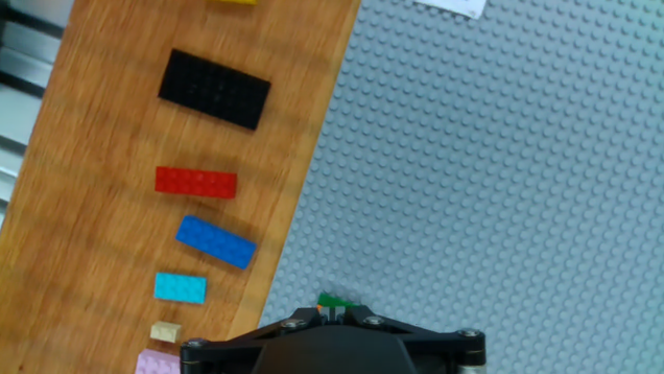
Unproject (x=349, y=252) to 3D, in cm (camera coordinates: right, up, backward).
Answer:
(1.1, -4.2, -30.0)

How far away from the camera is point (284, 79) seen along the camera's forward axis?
297mm

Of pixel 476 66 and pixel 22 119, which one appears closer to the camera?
pixel 476 66

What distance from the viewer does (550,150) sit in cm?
28.9

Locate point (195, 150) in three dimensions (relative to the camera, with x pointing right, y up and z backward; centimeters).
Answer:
(-8.7, 2.3, -30.3)

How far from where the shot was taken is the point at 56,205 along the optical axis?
311mm

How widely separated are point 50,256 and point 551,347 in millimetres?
330

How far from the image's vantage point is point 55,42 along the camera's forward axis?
0.304 metres

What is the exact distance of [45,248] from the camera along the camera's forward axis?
1.028ft

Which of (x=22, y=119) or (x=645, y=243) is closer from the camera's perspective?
(x=645, y=243)

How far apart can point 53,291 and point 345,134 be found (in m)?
0.220

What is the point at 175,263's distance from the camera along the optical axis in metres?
0.309

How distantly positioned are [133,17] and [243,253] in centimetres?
16.3

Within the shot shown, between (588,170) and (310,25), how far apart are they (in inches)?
7.56

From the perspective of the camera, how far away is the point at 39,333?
0.317 metres

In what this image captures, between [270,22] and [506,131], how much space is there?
16.0 cm

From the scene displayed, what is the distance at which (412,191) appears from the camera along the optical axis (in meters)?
0.295

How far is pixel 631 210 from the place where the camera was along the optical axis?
0.945ft

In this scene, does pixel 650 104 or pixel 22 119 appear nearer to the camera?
pixel 650 104

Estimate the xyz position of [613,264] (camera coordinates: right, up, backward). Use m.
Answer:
(0.174, -0.048, -0.290)

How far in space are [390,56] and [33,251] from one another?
0.264 m
